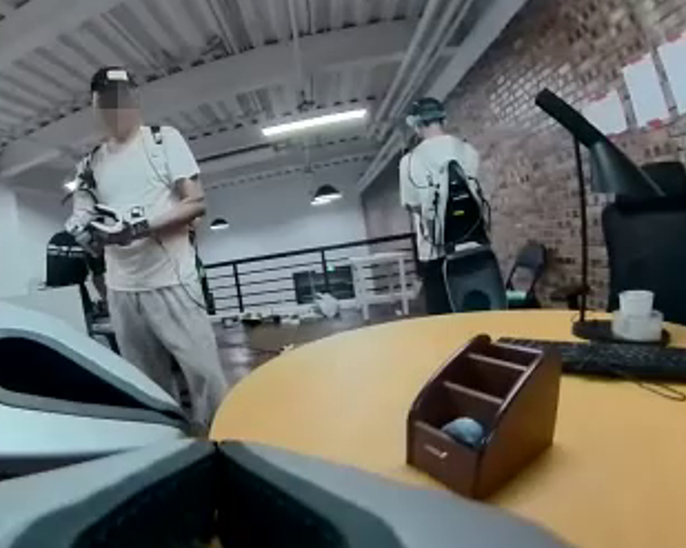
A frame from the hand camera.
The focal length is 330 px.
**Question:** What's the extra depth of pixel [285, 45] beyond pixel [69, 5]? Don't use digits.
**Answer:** One hundred sixty-four centimetres

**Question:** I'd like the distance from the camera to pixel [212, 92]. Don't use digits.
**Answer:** Two hundred eighty-six centimetres

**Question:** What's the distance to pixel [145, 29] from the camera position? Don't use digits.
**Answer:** Two hundred four centimetres

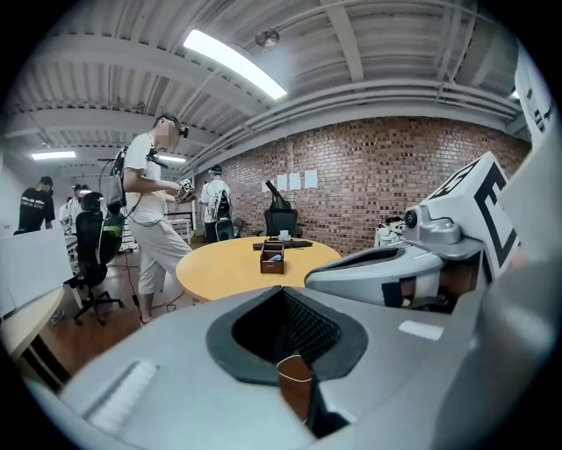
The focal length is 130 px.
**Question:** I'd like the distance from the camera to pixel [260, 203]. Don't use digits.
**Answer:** Two hundred seventy-seven centimetres

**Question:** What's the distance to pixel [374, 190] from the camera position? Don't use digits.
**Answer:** One hundred sixty-two centimetres

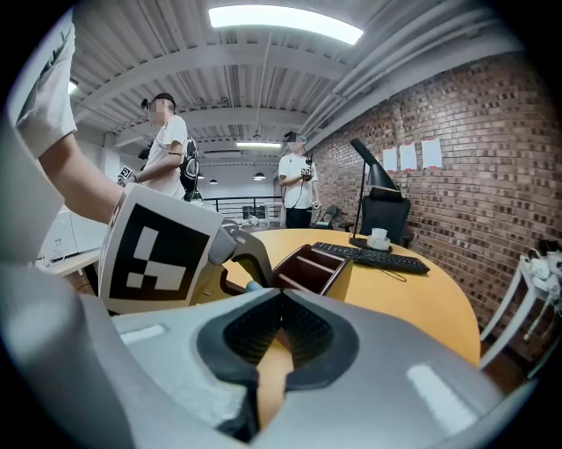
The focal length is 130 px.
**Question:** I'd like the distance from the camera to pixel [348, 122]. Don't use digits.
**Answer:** One hundred ninety-five centimetres

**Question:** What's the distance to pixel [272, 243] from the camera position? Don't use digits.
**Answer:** Sixty-six centimetres

